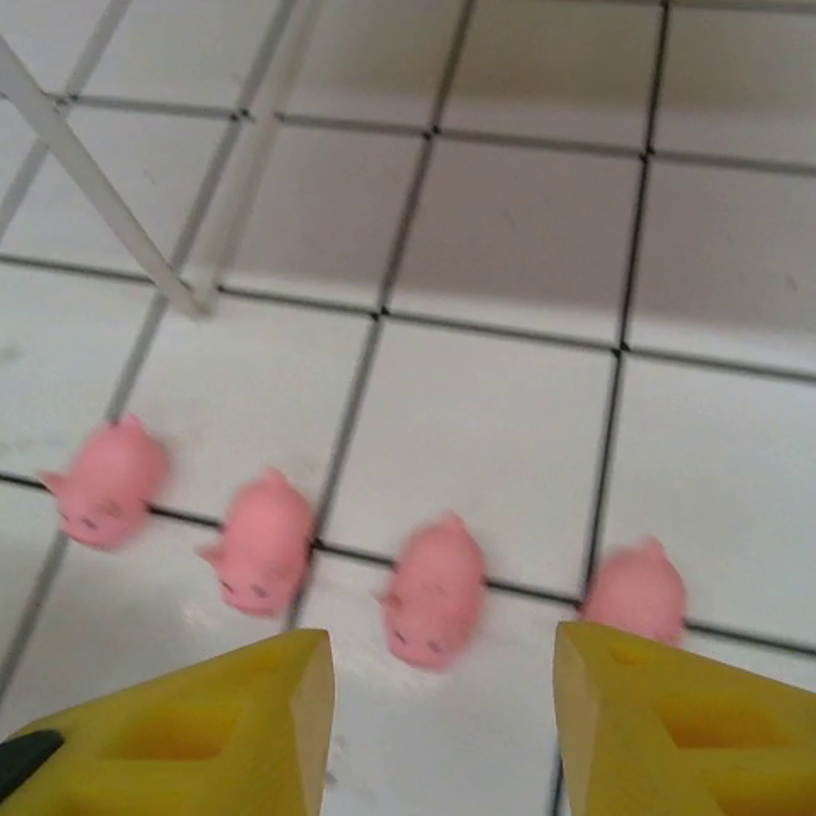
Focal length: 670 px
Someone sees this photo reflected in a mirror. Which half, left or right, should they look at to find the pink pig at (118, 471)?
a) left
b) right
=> b
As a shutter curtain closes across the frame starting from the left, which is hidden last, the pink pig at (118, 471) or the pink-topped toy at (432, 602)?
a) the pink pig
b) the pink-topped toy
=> b
